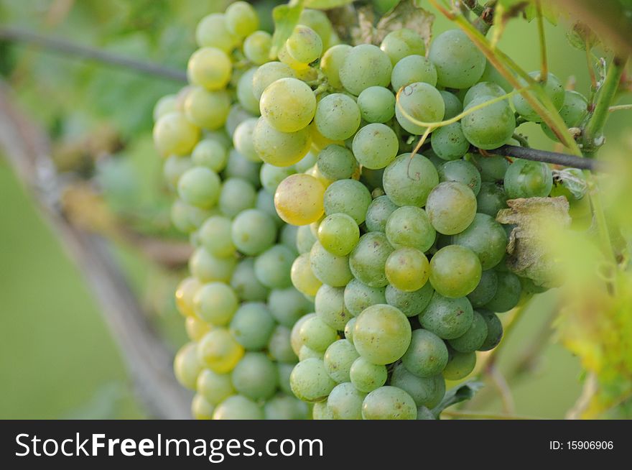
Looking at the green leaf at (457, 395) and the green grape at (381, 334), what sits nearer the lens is the green grape.
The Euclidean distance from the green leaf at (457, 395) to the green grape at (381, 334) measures 2.1 inches.
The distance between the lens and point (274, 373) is 12.6 inches.
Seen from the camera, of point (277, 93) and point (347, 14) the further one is point (347, 14).
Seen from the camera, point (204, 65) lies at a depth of 12.6 inches.
